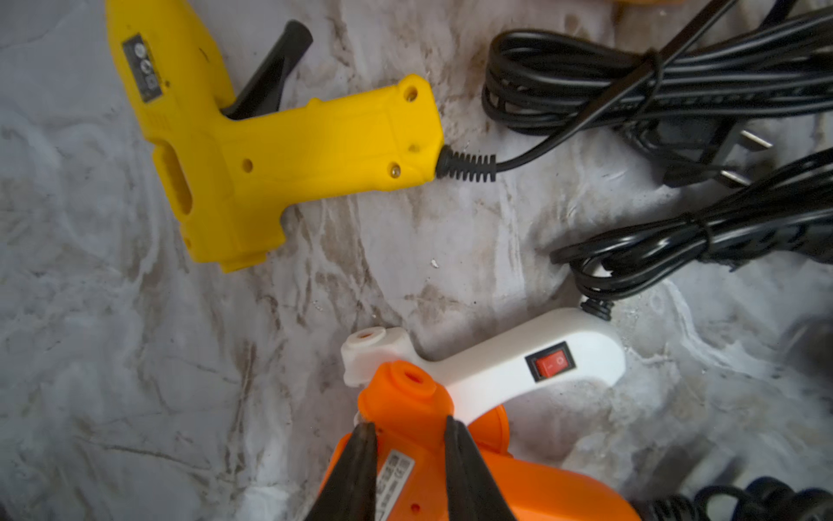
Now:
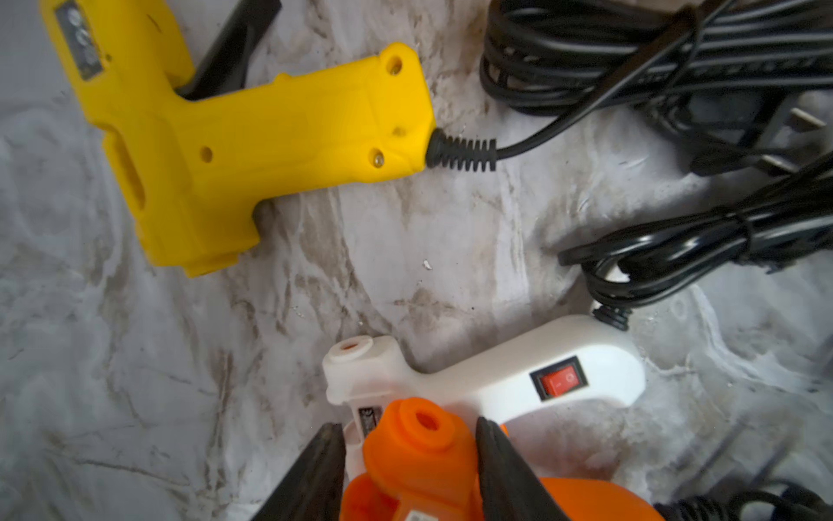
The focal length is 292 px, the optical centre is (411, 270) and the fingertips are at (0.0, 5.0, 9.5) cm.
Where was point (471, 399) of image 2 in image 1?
[472, 382]
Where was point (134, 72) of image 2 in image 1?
[188, 96]
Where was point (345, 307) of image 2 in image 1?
[360, 301]
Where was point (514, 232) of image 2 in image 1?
[511, 234]
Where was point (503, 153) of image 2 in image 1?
[502, 166]
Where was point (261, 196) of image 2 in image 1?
[290, 202]
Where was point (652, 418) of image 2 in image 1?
[636, 403]
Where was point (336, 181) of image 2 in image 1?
[357, 189]
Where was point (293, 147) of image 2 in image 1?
[322, 161]
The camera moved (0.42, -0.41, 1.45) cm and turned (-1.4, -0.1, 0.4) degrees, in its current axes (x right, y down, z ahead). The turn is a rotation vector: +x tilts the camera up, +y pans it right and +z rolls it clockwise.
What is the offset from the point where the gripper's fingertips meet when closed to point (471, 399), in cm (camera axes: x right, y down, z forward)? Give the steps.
In image 1: (472, 382)
Lens distortion: small
Corrected for the turn = (472, 382) rotated by (1.4, 0.1, -0.4) degrees = (473, 374)
Shift in y = 374 - 399 = -25 px
Pixels from centre = 374 - 270 = 104 px
Depth = (focal length * move down - pixels from centre * move ahead) / shift = (292 * (-0.41) - 104 * 1.45) / (-25) = (-119.72 - 150.8) / (-25) = -270.52 / (-25) = 10.8 cm
Right of the camera ≈ 2.2 cm
Down from the camera ≈ 4.4 cm
From the fingertips = (right, down, depth) - fingertips = (2.2, 4.4, 10.8) - (0.0, 5.0, 9.5) = (2.2, -0.6, 1.3) cm
Would closing now pinch that exact spot? maybe
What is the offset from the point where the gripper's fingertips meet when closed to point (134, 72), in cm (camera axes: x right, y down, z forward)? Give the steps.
In image 1: (188, 96)
Lens distortion: small
Corrected for the turn = (188, 96) rotated by (1.4, 0.1, -0.4) degrees = (184, 88)
Shift in x = 184 - 134 = 50 px
Pixels from centre = 184 - 411 = -227 px
Depth = (focal length * move right - pixels from centre * move ahead) / shift = (292 * 0.42 - (-227) * 1.45) / 50 = (122.64 - (-329.15)) / 50 = 451.79 / 50 = 9.0 cm
Right of the camera ≈ -8.6 cm
Down from the camera ≈ -5.8 cm
From the fingertips = (right, down, depth) - fingertips = (-8.6, -5.8, 9.0) - (0.0, 5.0, 9.5) = (-8.6, -10.8, -0.5) cm
Would closing now pinch that exact spot? no
